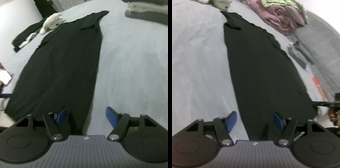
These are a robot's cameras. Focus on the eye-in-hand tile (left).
[request] How long would a straight line from the sheet seen at (x=143, y=77) to point (x=23, y=66) be?
A. 95 cm
B. 57 cm
[reply] B
[request] How long would a straight line from point (x=47, y=108) to point (x=155, y=108) be?
A. 14 cm
B. 21 cm
[reply] B
[request] How long would a straight line from point (x=167, y=80) to point (x=102, y=61) be?
A. 3 cm
B. 30 cm
C. 7 cm
D. 15 cm
[reply] D
[request] How long would a straight line from point (x=148, y=18) to point (x=32, y=62) be?
A. 18 cm
B. 32 cm
C. 54 cm
D. 11 cm
[reply] C
[request] Camera distance of the sheet seen at (x=143, y=77)?
A. 10 cm
B. 23 cm
C. 15 cm
[reply] C
[request] Give me the range from the camera to point (x=102, y=61).
A. 21 cm
B. 54 cm
C. 14 cm
D. 34 cm
[reply] A
[request] Would point (x=32, y=62) be farther from the viewpoint than point (x=155, y=108)?
A. Yes
B. No
[reply] A
[request] Estimate the distance from the camera to point (x=47, y=108).
A. 73 cm
B. 20 cm
C. 47 cm
D. 30 cm
[reply] B
